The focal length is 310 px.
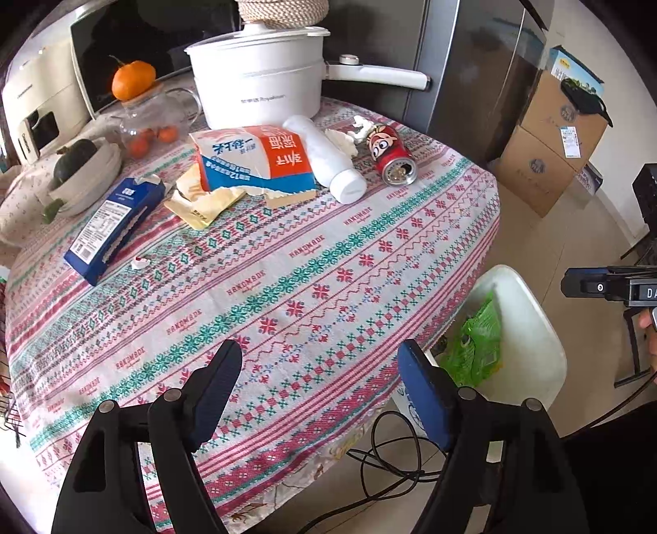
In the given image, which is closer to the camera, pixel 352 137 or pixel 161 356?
pixel 161 356

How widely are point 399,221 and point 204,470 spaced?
0.32 m

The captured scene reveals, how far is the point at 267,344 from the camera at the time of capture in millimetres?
206

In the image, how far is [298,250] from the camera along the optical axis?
10.13 inches

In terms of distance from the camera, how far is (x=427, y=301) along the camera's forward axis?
23.0 cm

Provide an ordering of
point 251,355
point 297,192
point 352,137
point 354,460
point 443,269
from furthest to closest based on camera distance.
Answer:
1. point 354,460
2. point 352,137
3. point 297,192
4. point 443,269
5. point 251,355

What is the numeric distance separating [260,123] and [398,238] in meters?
0.28

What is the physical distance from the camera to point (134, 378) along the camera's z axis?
0.18 metres

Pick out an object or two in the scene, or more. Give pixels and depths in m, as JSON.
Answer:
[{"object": "desk", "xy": [288, 296], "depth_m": 0.231}, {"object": "red can", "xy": [392, 156], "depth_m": 0.272}]

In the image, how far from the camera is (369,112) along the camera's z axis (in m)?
0.44

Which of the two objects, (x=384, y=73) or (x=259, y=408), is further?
(x=384, y=73)

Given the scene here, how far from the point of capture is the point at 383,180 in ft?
0.98

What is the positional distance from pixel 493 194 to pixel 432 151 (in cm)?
12.9

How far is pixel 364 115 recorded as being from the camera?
41.8cm

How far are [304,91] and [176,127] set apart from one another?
25.1cm

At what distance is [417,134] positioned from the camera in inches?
15.63

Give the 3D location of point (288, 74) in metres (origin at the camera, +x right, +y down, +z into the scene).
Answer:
(-0.046, -0.290, 0.279)

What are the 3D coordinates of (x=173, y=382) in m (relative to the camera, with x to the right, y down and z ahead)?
(-0.128, 0.090, 0.181)
